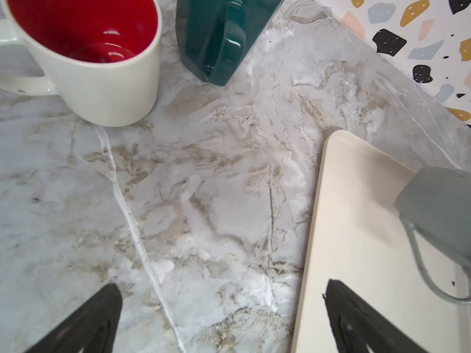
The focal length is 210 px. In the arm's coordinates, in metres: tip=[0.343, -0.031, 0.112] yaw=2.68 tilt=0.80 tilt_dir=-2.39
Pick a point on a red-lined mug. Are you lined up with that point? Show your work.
Red-lined mug: pixel (98, 78)
Going straight down, the gripper lands at: (186, 265)
Gap right in the image ~ -0.072 m
Gap up in the image ~ 0.112 m
Image right, in the arm's axes = (cos(yaw), sin(yaw)) = (cos(2.68), sin(2.68)) = (-0.895, 0.445)
Image up, in the arm's axes = (-sin(yaw), cos(yaw)) = (-0.445, -0.895)
Move = gap right * image right + gap up * image up = -0.072 * (-0.895, 0.445) + 0.112 * (-0.445, -0.895) = (0.015, -0.132) m
Goal = tip + move = (0.343, -0.031) + (0.015, -0.132) = (0.358, -0.163) m
Length of the move = sqrt(0.015**2 + (-0.132)**2) = 0.133 m
Lined up (within 0.02 m)? 0.133 >= 0.02, so no
